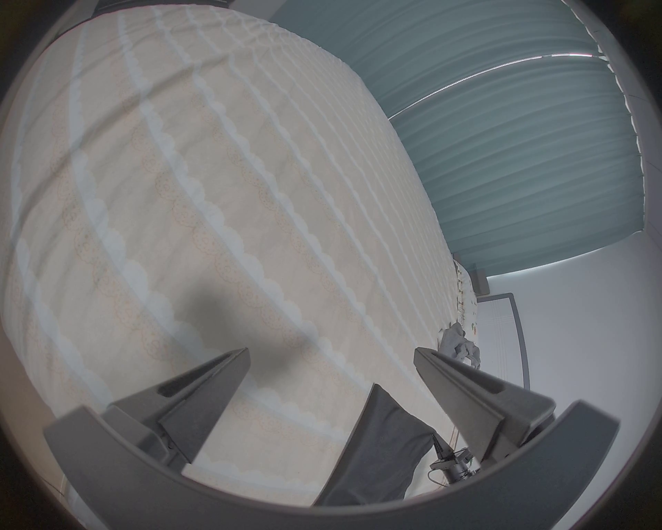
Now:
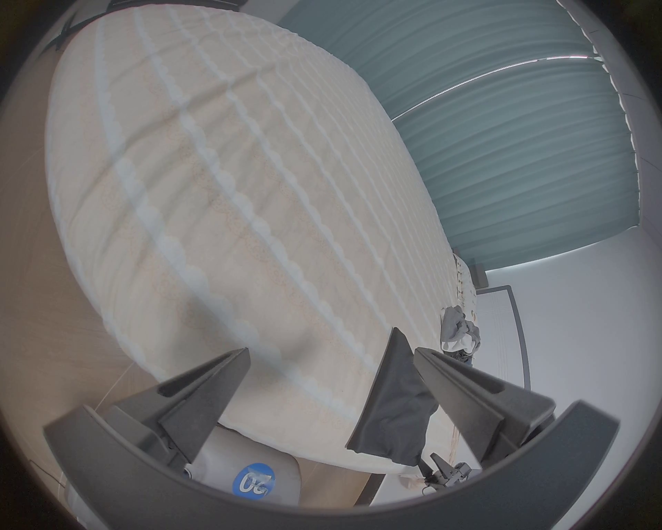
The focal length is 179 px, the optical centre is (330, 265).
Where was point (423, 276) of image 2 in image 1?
[419, 302]
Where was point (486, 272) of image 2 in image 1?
[488, 278]
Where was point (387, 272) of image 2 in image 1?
[370, 317]
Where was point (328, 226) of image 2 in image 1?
[276, 279]
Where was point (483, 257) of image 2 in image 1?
[484, 262]
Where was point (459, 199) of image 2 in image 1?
[460, 203]
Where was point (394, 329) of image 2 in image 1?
[376, 386]
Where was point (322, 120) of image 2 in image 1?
[287, 120]
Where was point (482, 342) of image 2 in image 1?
[482, 353]
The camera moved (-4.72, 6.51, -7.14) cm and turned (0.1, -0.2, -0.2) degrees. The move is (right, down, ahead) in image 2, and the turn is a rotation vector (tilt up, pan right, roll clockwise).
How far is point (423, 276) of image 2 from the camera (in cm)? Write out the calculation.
Same point in image 1: (419, 302)
Lens distortion: too large to triangulate
Depth by eye ≈ 50.5 cm
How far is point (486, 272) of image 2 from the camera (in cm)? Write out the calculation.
Same point in image 1: (488, 278)
Lens distortion: too large to triangulate
Depth by eye ≈ 147.7 cm
